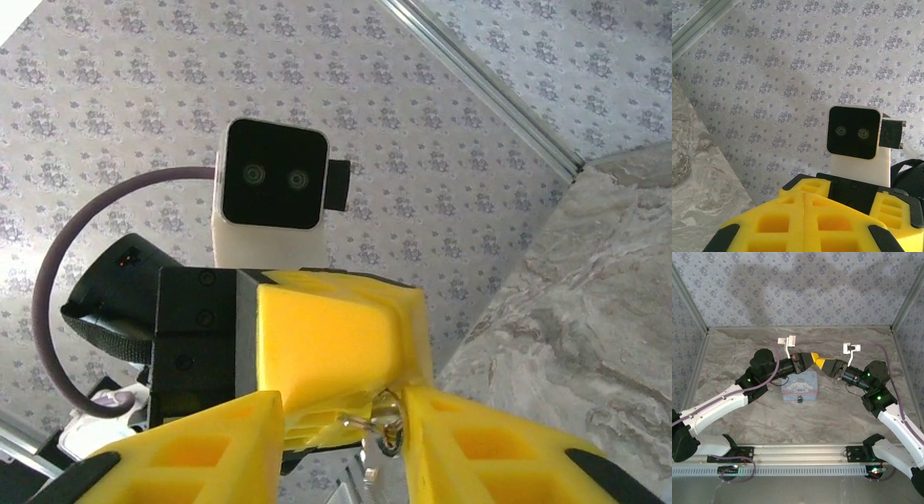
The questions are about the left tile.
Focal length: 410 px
From the viewpoint of this photo, the spot at pixel column 484, row 67 is 0.78 meters away.
The spot at pixel column 348, row 479 is at a depth of 0.76 meters.
Measured point to point, the spot at pixel column 348, row 479 and the spot at pixel column 497, row 196 are 0.62 meters apart.
The spot at pixel column 267, row 191 appears at a camera distance of 0.15 meters.
Seen from the camera, the spot at pixel column 497, row 196 lies at a depth of 0.82 meters.
The photo places the spot at pixel column 364, row 151 at a depth of 0.77 meters.
The actual distance between the spot at pixel column 267, row 191 and the spot at pixel column 142, row 215 is close to 0.63 meters.
From the viewpoint of this photo, the spot at pixel column 142, row 215 is 0.70 meters away.
